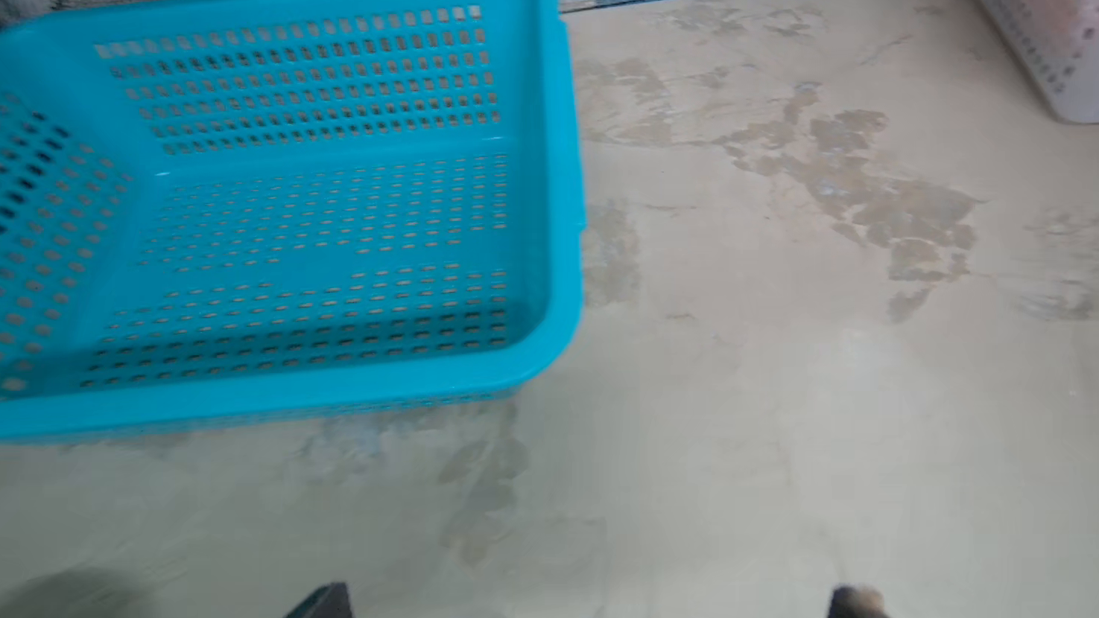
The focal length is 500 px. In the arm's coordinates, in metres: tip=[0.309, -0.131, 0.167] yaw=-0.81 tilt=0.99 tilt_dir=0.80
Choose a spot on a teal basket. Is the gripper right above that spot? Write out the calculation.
Teal basket: pixel (569, 190)
Spot straight below the gripper: (602, 576)
Gap right in the picture ≈ -0.009 m
Gap up in the picture ≈ 0.136 m
Picture right, in the arm's axes = (cos(yaw), sin(yaw)) = (cos(-0.81), sin(-0.81)) = (0.689, -0.724)
Picture up, in the arm's axes = (-sin(yaw), cos(yaw)) = (0.724, 0.689)
Move = gap right × picture right + gap up × picture up = -0.009 × (0.689, -0.724) + 0.136 × (0.724, 0.689) = (0.092, 0.100) m
New position = tip + move = (0.309, -0.131) + (0.092, 0.100) = (0.401, -0.031) m
Length of the move = √(0.092² + 0.100²) = 0.136 m
Lined up (within 0.02 m)? 0.136 ≥ 0.02, so no
